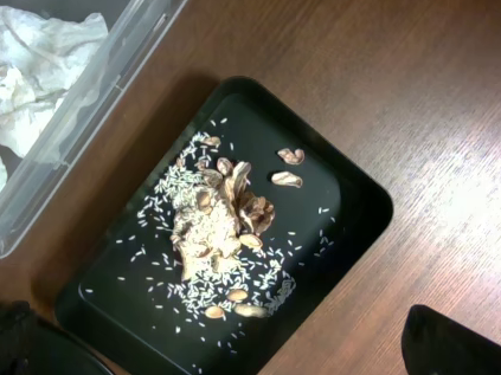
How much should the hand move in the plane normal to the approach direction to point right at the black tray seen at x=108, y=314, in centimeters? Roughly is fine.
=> left 11 cm; down 20 cm
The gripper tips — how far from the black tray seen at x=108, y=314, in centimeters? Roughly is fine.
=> 32 cm
